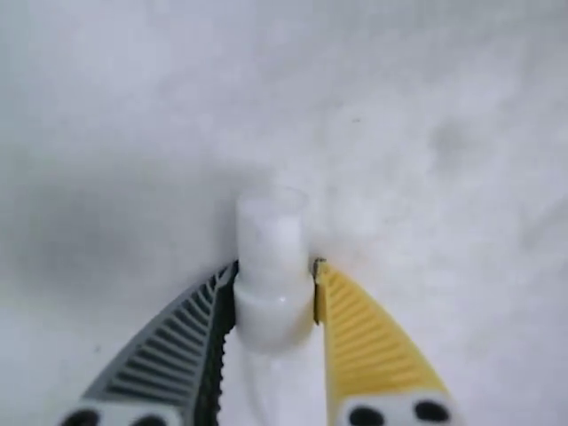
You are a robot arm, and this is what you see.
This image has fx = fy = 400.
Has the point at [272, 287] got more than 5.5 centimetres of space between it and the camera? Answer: Yes.
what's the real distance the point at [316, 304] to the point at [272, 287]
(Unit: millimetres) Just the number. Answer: 17
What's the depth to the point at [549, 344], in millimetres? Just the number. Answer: 141
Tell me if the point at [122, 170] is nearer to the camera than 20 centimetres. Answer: Yes.
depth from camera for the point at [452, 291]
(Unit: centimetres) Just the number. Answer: 13.1
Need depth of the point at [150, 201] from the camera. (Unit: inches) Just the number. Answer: 4.6
